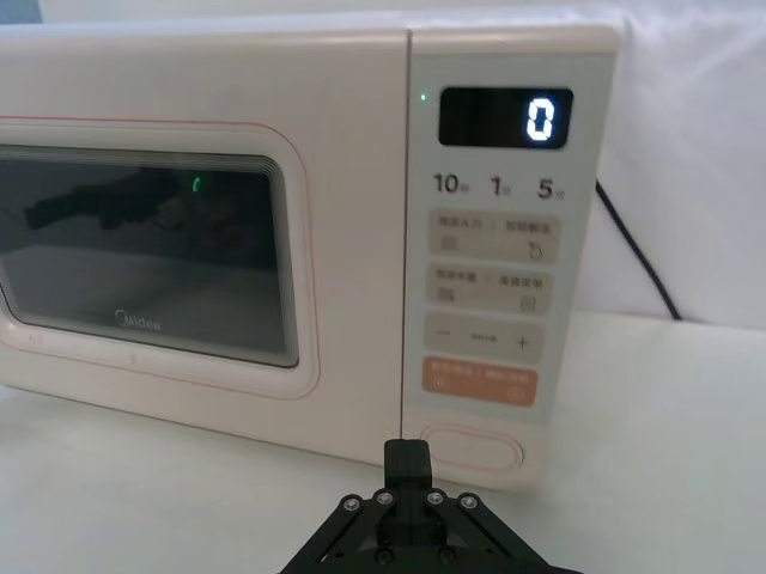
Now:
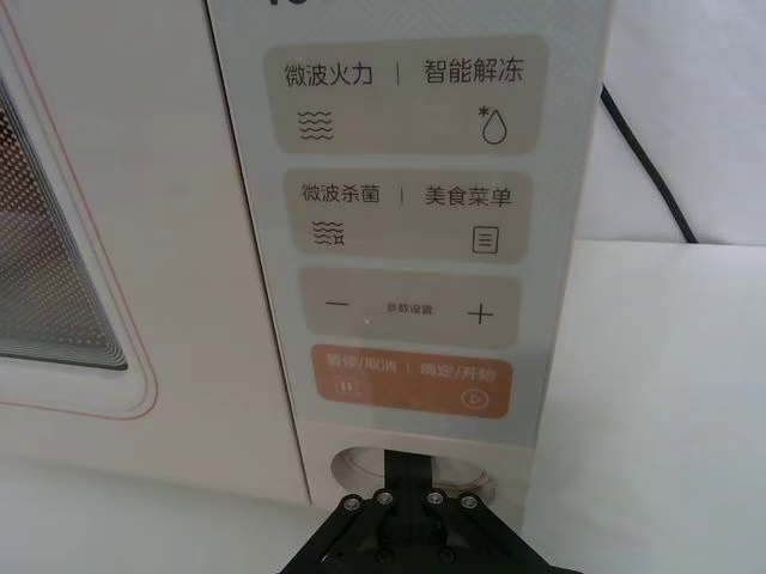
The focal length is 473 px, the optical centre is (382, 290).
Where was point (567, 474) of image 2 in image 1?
[570, 470]
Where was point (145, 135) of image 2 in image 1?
[357, 239]
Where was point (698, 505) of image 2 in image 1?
[659, 495]
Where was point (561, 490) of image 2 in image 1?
[565, 479]
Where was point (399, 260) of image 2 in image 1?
[481, 311]
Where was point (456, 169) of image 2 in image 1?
[516, 268]
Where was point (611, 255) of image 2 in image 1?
[612, 324]
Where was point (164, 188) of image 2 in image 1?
[360, 265]
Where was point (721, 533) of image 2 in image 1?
[672, 512]
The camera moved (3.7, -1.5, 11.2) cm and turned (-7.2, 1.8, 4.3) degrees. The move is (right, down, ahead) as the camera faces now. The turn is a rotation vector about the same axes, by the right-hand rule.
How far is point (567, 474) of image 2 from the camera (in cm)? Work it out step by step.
Match in image 1: (570, 470)
Lens distortion: small
Corrected for the turn = (570, 470) rotated by (7.2, -1.8, -4.3) degrees = (557, 390)
Parallax in y = 390 - 474 = -84 px
Pixels from centre = 390 - 290 = 100 px
Depth = (focal length * move down - pixels from centre * move ahead) / parallax = (473 * (-1.5) - 100 * 11.2) / (-84) = (-709.5 - 1120) / (-84) = -1829.5 / (-84) = 21.8 cm
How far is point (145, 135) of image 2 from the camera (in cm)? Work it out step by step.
Match in image 1: (357, 239)
Lens distortion: small
Corrected for the turn = (357, 239) rotated by (7.2, -1.8, -4.3) degrees = (335, 180)
Parallax in x = 335 - 145 = 190 px
Pixels from centre = 335 - 382 = -47 px
Depth = (focal length * move right - pixels from centre * move ahead) / parallax = (473 * 3.7 - (-47) * 11.2) / 190 = (1750.1 - (-526.4)) / 190 = 2276.5 / 190 = 12.0 cm
